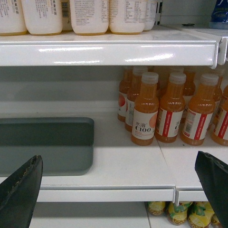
the tray stand orange juice bottles near (145, 114) actual length = 20 cm
the tray stand orange juice bottles near (145, 114) width = 6 cm
